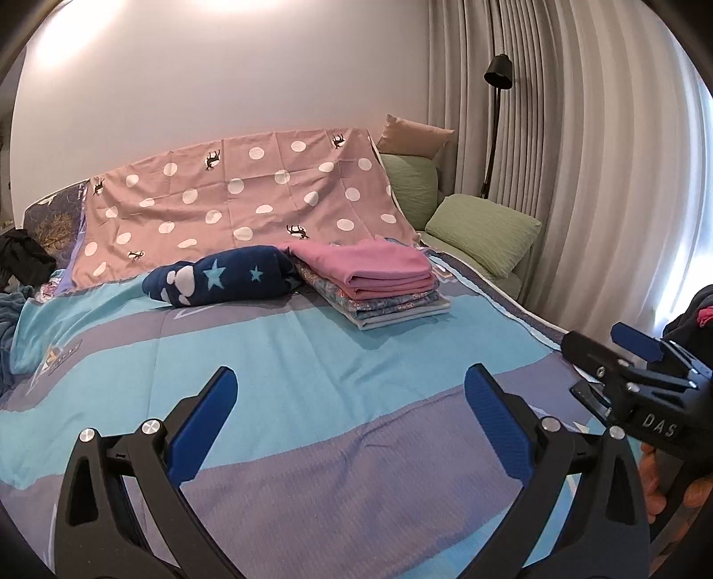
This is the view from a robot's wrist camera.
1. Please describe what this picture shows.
The picture shows a bed with a striped blue and greyish-purple cover, on which folded fabrics and a navy bundle rest, with cushions and pale curtains behind it and black gripper jaws with blue pads in the foreground.
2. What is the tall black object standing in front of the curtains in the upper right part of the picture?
It is a floor lamp.
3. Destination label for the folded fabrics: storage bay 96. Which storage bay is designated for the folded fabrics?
Storage bay 96
4. Is pixel (477, 137) farther from the camera than the pink dotted sheet @ (250, 201)? Reply YES or NO.
YES.
5. If you stretched a string from the pink dotted sheet @ (250, 201) straight to pixel (512, 272), how long would it be in millimeters? No need to be exact. Just the number.
1157
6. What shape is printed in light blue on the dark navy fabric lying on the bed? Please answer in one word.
Stars
7. depth from camera for pixel (512, 272)
I need it in millimeters. No need to be exact. Just the number.
1058
